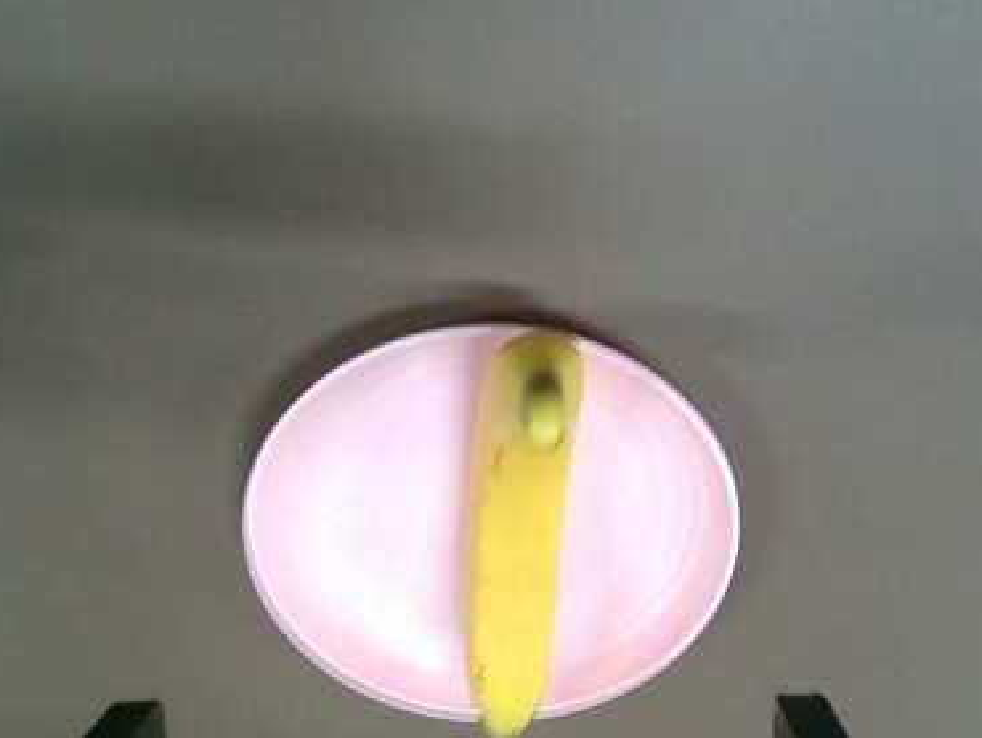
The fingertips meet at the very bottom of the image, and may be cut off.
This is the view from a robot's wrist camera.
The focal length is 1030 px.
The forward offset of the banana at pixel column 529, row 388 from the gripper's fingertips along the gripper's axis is 0.175m.
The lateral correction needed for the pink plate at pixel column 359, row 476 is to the left.
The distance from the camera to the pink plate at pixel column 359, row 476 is 0.409m.
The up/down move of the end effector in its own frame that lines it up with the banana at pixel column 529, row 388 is 0.024m up.
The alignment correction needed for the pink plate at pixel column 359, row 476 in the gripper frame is 0.059m left and 0.022m down.
